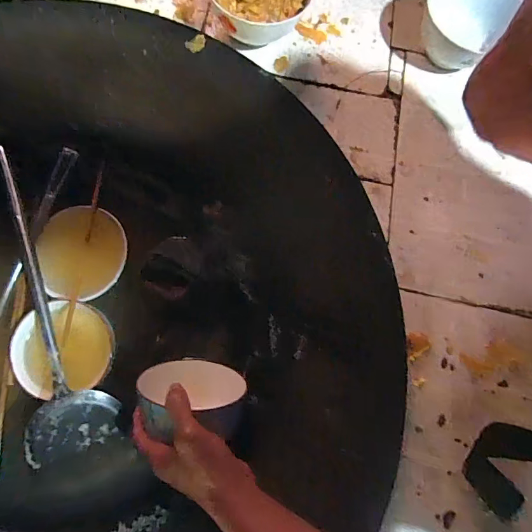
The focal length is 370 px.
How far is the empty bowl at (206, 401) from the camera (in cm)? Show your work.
Edge pixels: (136, 390), (247, 390)
Physical size ≈ 13.1 cm
Apparent size = 247 - 136 = 111 px
Distance from the camera = focal length · physical size / apparent size = 370 · 13.1 / 111 = 43.7 cm
